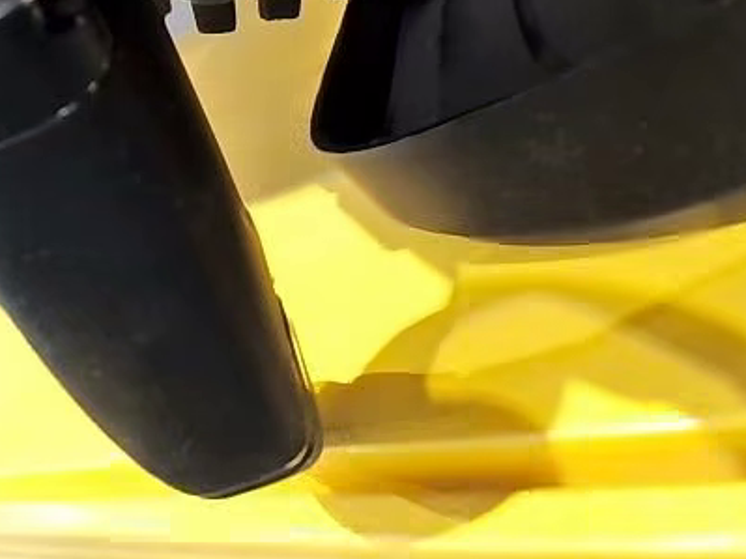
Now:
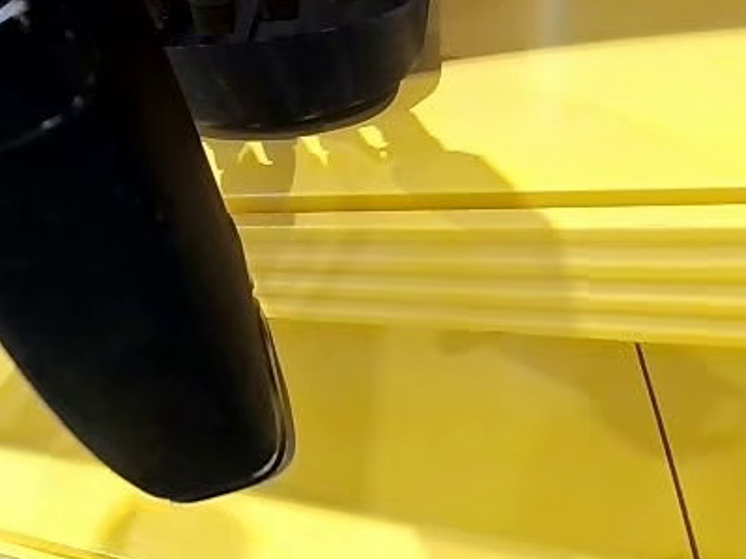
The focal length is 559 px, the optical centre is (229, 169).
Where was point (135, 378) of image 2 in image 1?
on the gripper
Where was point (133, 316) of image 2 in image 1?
on the gripper
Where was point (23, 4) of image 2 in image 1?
on the gripper
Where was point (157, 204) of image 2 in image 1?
on the gripper
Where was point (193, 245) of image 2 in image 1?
on the gripper
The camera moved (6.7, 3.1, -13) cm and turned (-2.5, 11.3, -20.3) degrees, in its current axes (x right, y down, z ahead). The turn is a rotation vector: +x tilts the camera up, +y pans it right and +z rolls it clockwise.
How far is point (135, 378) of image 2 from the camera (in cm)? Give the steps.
Same point in image 1: it moves with the camera, so can't triangulate
Depth by eye: about 7.1 cm
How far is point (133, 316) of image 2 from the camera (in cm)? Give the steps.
Same point in image 1: it moves with the camera, so can't triangulate
Depth by eye: about 6.8 cm
